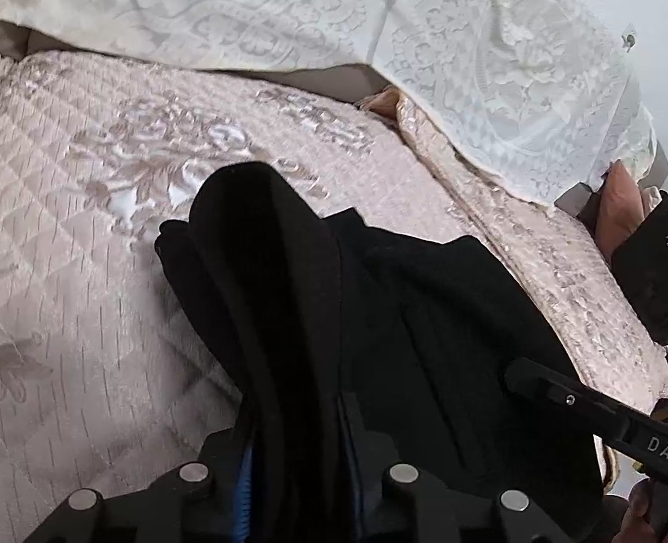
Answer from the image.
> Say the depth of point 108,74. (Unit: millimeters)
About 308 mm
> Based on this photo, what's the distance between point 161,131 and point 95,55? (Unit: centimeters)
About 22.5 cm
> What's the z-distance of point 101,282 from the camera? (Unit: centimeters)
About 15.6 cm
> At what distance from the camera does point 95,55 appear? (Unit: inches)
About 13.1 in
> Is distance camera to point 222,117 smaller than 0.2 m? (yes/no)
No
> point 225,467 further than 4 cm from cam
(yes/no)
Yes
